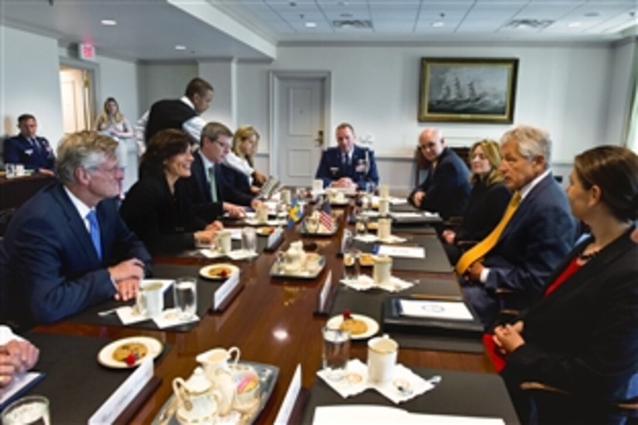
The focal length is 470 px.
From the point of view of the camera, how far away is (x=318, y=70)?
7672 mm

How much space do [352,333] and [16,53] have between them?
615cm

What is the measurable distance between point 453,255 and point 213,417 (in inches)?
94.4

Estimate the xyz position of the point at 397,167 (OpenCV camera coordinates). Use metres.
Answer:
(1.29, -0.74, 7.73)

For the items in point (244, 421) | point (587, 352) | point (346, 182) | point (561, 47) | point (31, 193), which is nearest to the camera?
point (244, 421)

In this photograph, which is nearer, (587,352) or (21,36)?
(587,352)

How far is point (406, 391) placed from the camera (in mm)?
1000

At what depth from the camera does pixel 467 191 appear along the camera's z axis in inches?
138

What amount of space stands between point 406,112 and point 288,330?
22.2 ft

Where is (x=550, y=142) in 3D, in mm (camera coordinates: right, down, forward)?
(1062, -320, 2150)

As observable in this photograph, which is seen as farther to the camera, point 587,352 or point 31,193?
point 31,193

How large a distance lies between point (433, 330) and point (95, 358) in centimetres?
85

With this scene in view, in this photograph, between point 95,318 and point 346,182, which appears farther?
point 346,182

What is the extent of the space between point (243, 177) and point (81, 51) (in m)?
4.63

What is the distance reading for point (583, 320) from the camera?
4.35 feet

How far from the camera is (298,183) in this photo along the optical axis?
816cm

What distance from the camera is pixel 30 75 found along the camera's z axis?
588 centimetres

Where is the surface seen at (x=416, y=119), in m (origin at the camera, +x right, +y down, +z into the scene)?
(1.57, -1.50, 7.60)

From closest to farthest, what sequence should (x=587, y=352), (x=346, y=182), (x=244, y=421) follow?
(x=244, y=421) < (x=587, y=352) < (x=346, y=182)

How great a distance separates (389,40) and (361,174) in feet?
12.1

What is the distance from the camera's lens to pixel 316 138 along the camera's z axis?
26.2 ft

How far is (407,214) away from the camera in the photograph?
2.99 meters

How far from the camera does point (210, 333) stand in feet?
4.14
